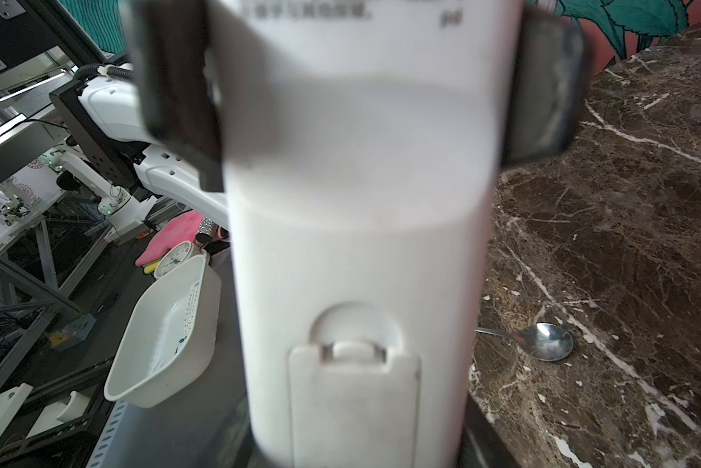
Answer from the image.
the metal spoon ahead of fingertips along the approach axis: 16.2 cm
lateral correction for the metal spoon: right
